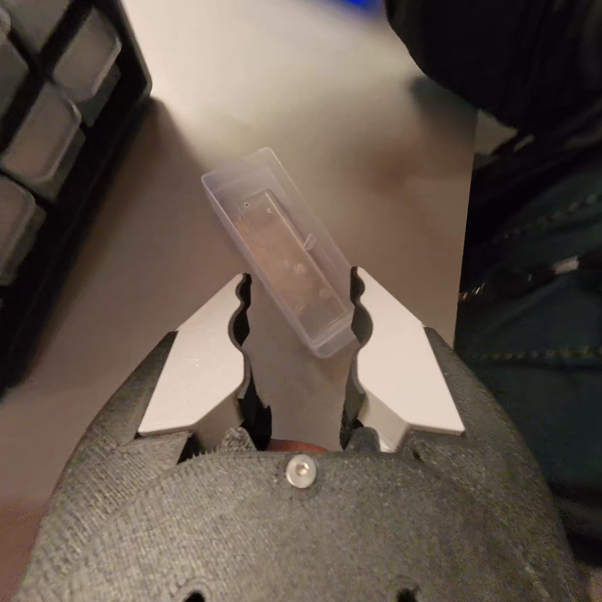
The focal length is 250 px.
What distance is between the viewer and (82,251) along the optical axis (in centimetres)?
18.7

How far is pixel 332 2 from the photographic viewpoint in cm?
27.0

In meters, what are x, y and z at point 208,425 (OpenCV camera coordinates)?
(-0.023, 0.031, 0.064)

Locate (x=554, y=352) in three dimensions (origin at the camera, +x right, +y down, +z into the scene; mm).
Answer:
(229, 46, 228)

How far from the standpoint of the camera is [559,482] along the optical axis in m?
0.216

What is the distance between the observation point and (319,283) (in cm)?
21.3

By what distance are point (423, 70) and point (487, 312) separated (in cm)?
26.0

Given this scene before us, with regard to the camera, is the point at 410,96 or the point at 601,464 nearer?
the point at 601,464

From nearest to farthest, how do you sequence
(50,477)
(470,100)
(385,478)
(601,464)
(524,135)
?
(385,478) → (50,477) → (601,464) → (470,100) → (524,135)

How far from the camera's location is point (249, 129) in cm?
22.8

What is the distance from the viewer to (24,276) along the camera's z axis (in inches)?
6.26

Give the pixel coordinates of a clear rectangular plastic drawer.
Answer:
[279,250]

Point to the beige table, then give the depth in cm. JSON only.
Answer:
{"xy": [261, 81], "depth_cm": 23.8}

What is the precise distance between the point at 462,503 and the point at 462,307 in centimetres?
32.2

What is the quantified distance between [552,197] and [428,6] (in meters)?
0.207

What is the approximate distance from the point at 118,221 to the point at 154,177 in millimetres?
46

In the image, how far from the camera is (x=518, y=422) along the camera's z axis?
0.801ft

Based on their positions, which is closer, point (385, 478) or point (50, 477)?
point (385, 478)

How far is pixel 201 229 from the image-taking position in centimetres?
20.5
